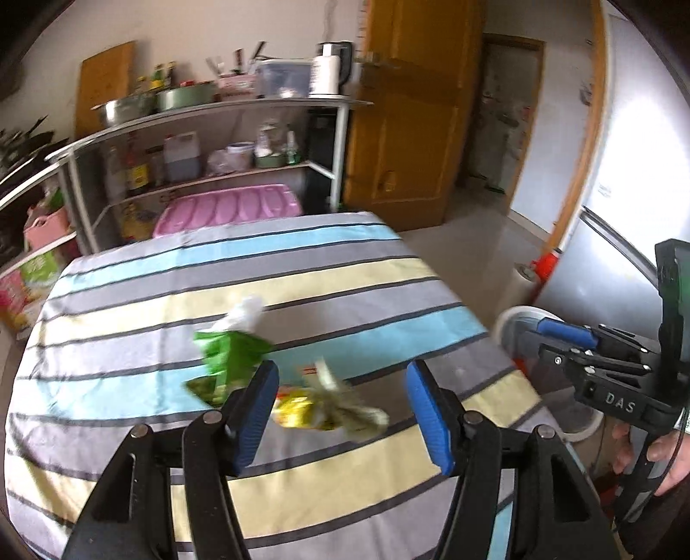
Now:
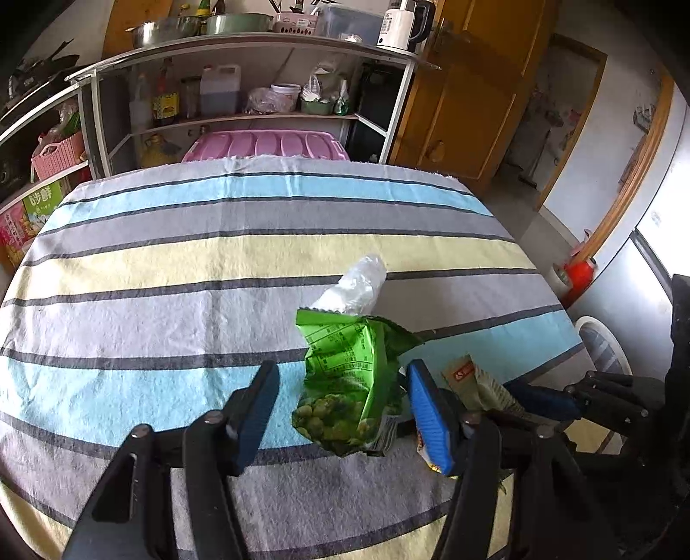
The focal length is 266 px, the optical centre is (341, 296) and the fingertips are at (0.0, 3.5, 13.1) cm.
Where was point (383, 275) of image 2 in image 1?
[259, 308]
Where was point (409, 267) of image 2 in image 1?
[290, 298]
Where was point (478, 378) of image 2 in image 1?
[318, 373]
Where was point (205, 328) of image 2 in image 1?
[158, 350]
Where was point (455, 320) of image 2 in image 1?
[320, 331]
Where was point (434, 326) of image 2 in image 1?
[297, 338]
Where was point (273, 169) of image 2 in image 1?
[208, 240]
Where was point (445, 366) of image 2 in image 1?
[298, 365]
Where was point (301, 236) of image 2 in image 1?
[219, 288]
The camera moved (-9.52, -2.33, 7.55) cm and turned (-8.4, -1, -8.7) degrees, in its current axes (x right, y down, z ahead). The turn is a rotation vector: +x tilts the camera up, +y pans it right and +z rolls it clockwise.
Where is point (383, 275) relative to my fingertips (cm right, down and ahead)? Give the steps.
Same point in image 1: (259, 308)
Lens distortion: small
Without the rotation = (259, 308) rotated by (8.4, 1, 8.7) degrees = (266, 257)
Disparity in x = 266 - 383 = -117 px
Pixels from centre = 266 - 341 = -75 px
Depth = (focal length * move right - pixels from centre * move ahead) / disparity = (266 * (-9.52) - (-75) * 7.55) / (-117) = (-2532.32 - (-566.25)) / (-117) = -1966.07 / (-117) = 16.8 cm
Right of the camera = (x - centre x) * depth / focal length = (383 - 341) * 16.8 / 266 = 2.7 cm
Down from the camera = (y - centre y) * depth / focal length = (275 - 296) * 16.8 / 266 = -1.3 cm
From the fingertips = (right, down, depth) - fingertips = (2.7, -1.3, 16.8) - (0.0, 3.5, 13.1) = (2.7, -4.8, 3.7) cm
Between the fingers? no
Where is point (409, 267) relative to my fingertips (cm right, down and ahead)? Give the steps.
Same point in image 1: (290, 298)
Lens distortion: small
Without the rotation = (290, 298) rotated by (8.4, 1, 8.7) degrees = (297, 251)
Disparity in x = 297 - 409 = -112 px
Pixels from centre = 297 - 341 = -44 px
Depth = (focal length * move right - pixels from centre * move ahead) / disparity = (266 * (-9.52) - (-44) * 7.55) / (-112) = (-2532.32 - (-332.2)) / (-112) = -2200.12 / (-112) = 19.6 cm
Right of the camera: about 5.2 cm
Down from the camera: about -2.2 cm
From the fingertips = (right, down, depth) - fingertips = (5.2, -2.2, 19.6) - (0.0, 3.5, 13.1) = (5.2, -5.7, 6.5) cm
Between the fingers? no
